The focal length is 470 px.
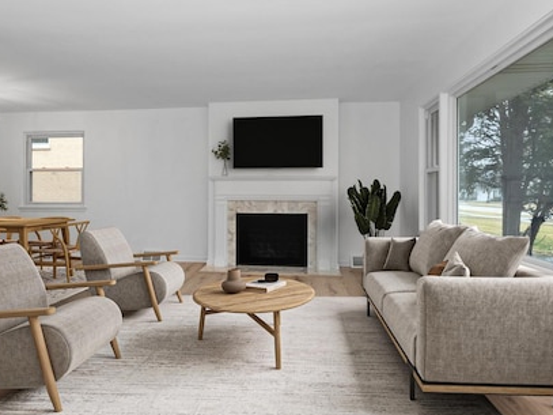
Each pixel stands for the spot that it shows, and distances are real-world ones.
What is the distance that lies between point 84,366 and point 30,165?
5692 mm

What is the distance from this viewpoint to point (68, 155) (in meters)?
7.53

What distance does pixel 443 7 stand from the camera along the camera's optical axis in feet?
11.2

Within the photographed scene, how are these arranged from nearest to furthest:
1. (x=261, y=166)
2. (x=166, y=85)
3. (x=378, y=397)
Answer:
1. (x=378, y=397)
2. (x=166, y=85)
3. (x=261, y=166)

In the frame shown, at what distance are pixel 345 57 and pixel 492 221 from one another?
2042mm

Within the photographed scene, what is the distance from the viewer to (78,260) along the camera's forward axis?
6314mm

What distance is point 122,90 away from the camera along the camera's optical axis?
596 centimetres

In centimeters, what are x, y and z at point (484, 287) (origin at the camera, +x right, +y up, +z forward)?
(96, -37, 229)

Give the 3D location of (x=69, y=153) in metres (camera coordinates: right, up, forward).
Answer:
(-3.41, 0.90, 7.53)

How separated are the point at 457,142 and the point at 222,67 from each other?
2.52 metres

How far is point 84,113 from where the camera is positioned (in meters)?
7.39

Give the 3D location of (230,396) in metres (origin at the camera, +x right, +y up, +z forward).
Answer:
(-0.25, -1.01, 2.57)

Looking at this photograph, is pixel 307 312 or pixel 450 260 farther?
pixel 307 312

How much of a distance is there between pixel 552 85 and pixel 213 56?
2.88 metres

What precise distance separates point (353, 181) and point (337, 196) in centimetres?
37

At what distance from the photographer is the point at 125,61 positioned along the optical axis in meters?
4.67

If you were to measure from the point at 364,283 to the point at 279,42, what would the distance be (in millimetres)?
2284

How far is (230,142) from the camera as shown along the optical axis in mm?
6864

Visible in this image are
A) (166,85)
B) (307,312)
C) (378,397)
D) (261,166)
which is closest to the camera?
(378,397)

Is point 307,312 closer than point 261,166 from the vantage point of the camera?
Yes

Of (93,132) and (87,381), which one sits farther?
(93,132)

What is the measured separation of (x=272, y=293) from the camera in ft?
11.3

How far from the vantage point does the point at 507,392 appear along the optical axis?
2302 mm
